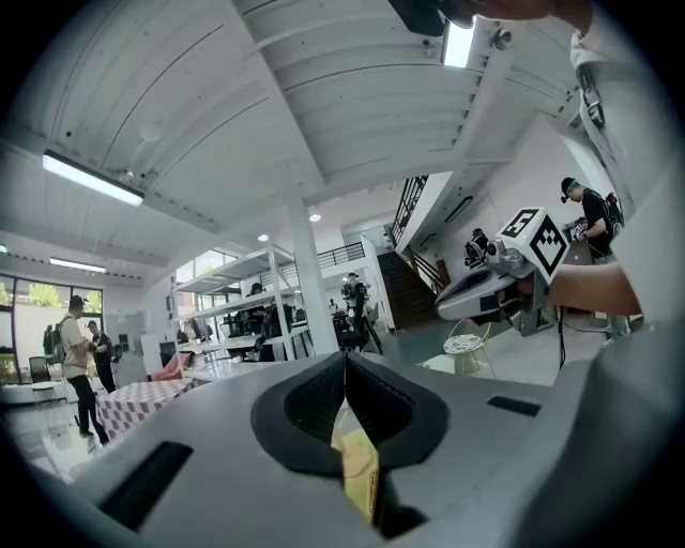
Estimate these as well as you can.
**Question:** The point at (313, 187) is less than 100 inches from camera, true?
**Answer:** yes

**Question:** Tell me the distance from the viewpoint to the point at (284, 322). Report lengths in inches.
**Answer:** 52.9 inches

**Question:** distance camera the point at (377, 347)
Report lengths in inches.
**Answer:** 99.4 inches

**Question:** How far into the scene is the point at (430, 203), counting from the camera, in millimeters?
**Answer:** 2934 millimeters

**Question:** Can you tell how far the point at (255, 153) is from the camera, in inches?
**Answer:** 54.7 inches

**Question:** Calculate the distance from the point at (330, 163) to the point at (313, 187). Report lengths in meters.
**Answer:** 0.394 meters

